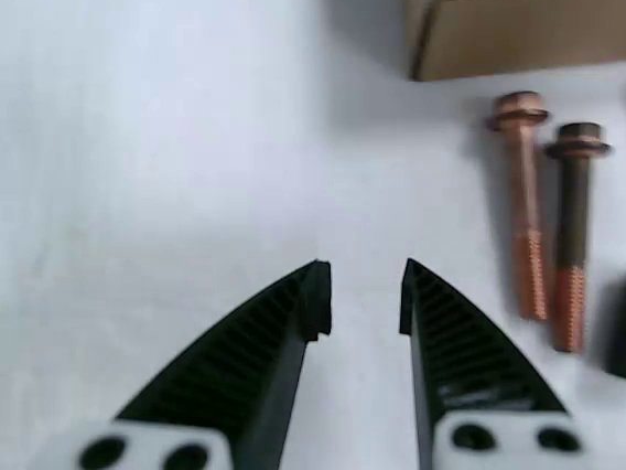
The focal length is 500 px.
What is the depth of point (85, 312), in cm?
17.3
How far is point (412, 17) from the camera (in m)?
0.177
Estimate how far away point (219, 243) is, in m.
0.176
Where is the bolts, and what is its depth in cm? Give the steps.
Location: (525, 205)
Edges: (517, 92), (517, 298)
Size in the image = 298 - 92 = 206 px
Real size ~ 6.9 cm
Depth = focal length * real size / size in the image = 500 * 6.9 / 206 = 16.7 cm
